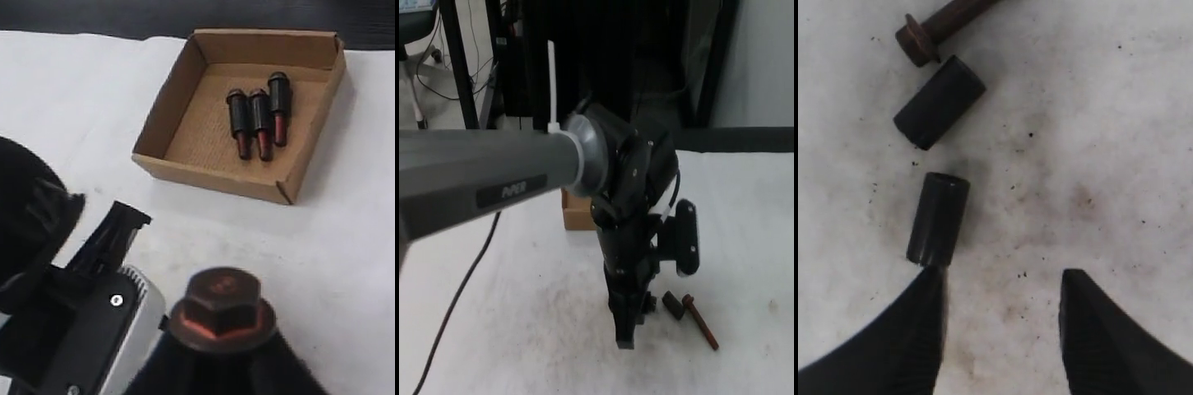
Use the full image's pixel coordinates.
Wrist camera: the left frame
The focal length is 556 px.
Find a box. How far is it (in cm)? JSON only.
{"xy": [215, 176], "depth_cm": 46.9}
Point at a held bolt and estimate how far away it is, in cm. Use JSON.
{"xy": [224, 310], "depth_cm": 10.1}
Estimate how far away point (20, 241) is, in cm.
24.2
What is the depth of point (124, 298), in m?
0.26
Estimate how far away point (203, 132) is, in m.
0.54
